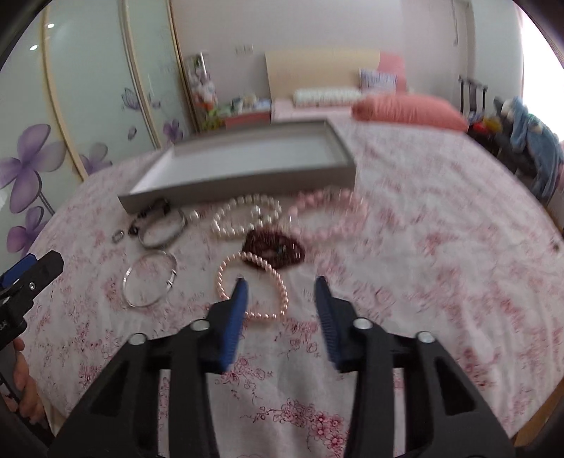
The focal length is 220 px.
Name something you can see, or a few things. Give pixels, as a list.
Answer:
- pink pearl bracelet (252, 285)

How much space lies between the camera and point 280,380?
0.367ft

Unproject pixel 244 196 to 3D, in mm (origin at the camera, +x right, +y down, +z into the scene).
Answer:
(-44, -37, 250)

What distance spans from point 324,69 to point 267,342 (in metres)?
2.329

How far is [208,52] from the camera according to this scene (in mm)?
1584

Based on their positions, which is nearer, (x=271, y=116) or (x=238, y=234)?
(x=238, y=234)

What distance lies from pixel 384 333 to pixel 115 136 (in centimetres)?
154.5

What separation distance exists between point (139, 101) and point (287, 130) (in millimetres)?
1521

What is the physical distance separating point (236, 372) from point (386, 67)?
2.585 m

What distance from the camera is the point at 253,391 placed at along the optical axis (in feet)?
0.350

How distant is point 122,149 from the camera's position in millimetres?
1057

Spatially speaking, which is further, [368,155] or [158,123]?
[158,123]

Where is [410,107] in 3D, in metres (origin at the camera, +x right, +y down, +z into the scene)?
(0.735, -0.690, 0.937)

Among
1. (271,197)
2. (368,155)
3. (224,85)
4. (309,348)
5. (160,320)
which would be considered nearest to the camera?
(309,348)

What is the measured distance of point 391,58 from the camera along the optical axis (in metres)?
1.539

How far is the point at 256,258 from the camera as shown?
0.179 m

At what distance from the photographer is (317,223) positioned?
0.211 metres

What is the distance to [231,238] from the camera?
21.0 cm
